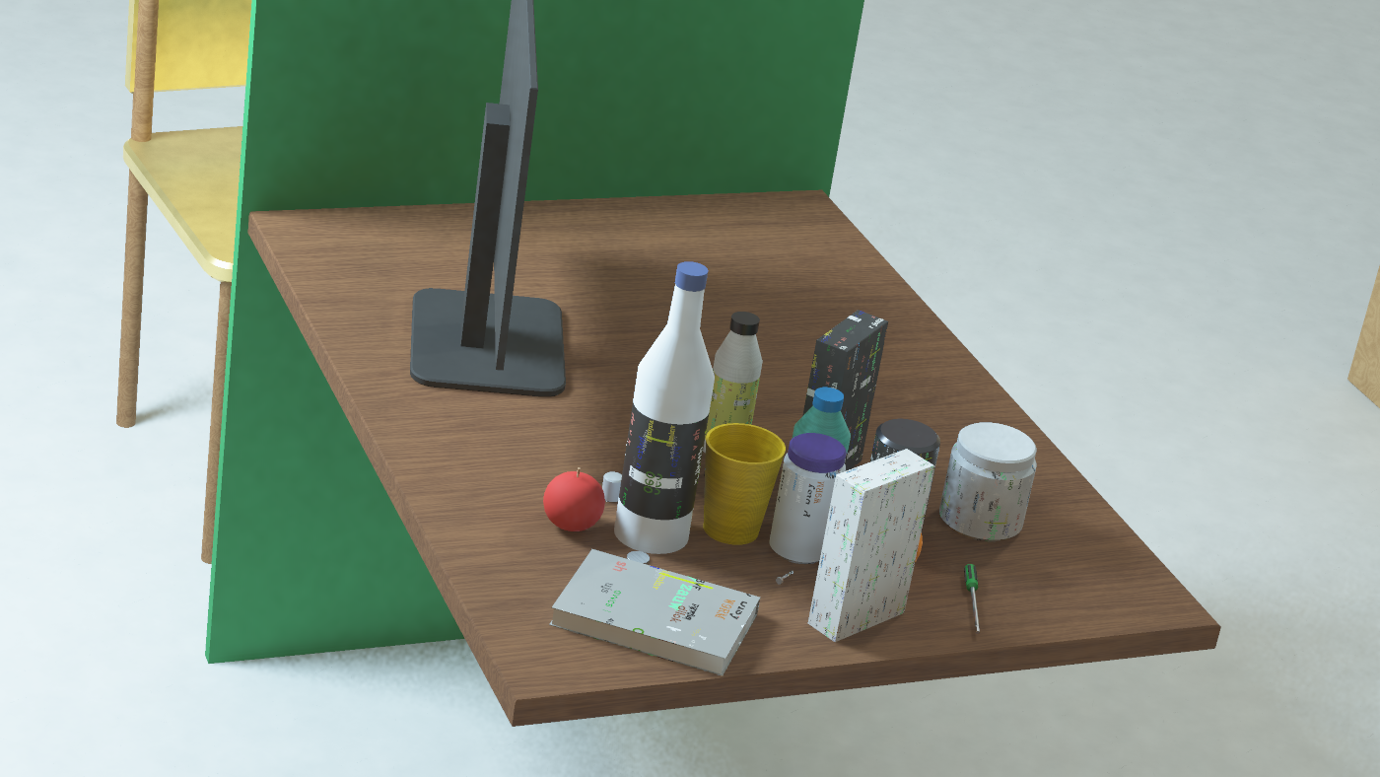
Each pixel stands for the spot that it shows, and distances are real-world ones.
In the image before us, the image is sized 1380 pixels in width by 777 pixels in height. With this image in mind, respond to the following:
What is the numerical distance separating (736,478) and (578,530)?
16.8cm

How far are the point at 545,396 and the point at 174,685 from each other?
831 mm

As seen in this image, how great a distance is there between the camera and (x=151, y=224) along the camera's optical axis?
15.794 ft

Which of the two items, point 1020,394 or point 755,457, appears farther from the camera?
point 1020,394

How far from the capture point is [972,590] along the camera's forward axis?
2.891 m

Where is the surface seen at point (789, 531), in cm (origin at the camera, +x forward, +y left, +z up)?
(288.5, -9.9, -14.4)

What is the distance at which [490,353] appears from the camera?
318.2 cm

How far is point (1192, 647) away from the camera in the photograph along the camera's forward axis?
2915 millimetres

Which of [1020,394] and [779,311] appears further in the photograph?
[1020,394]

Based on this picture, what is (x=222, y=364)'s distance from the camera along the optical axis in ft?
12.443

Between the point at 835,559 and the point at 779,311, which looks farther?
the point at 779,311

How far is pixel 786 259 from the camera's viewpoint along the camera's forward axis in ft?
11.550

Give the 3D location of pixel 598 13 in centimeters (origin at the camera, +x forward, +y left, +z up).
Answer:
(347.0, 11.0, 45.1)

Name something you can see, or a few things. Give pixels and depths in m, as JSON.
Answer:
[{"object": "screwdriver", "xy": [972, 588], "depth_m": 2.894}, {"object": "box", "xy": [870, 544], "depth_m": 2.753}]

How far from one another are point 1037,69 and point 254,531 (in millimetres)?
2805

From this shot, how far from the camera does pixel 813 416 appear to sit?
2.924 meters

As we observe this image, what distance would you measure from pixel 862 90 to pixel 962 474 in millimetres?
2889

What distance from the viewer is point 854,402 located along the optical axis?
3.021 metres
